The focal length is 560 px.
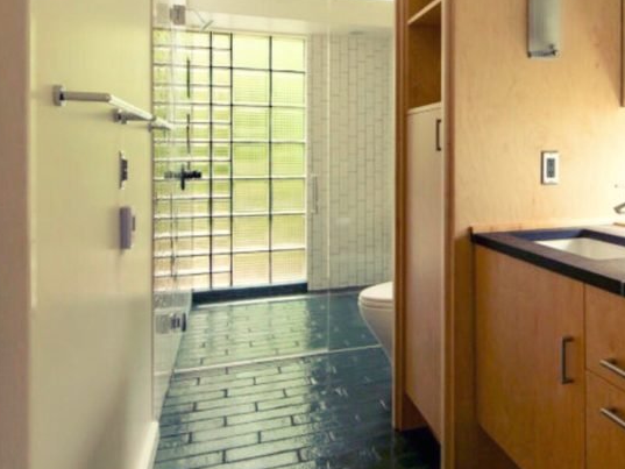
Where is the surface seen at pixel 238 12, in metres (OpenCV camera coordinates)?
(-0.45, -1.44, 3.70)

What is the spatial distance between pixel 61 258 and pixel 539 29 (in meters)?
1.50

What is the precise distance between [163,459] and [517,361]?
1.53 metres

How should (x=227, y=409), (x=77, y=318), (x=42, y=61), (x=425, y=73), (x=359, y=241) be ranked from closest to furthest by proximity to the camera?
(x=42, y=61)
(x=77, y=318)
(x=425, y=73)
(x=227, y=409)
(x=359, y=241)

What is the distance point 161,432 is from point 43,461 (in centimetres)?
168

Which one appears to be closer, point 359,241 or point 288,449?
point 288,449

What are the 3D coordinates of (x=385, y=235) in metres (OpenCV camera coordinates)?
(0.55, 0.00, 3.98)

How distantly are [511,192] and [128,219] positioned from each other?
121 centimetres

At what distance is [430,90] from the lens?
236cm

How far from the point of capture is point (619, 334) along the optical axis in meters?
1.13

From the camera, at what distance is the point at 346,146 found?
13.0 ft

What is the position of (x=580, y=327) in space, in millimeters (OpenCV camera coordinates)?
(655, 233, 1290)

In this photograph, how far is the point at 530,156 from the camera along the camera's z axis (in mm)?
1797

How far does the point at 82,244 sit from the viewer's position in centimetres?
140

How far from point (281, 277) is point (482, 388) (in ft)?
9.45

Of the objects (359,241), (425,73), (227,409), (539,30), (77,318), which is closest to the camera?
(77,318)

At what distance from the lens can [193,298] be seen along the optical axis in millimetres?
4601

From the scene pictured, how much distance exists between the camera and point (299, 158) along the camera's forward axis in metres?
4.43

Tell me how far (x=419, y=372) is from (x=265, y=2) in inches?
103

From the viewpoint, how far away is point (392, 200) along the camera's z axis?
2.48 meters

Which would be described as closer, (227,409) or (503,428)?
(503,428)

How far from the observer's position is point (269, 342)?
147 inches

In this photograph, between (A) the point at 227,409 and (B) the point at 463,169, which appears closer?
(B) the point at 463,169
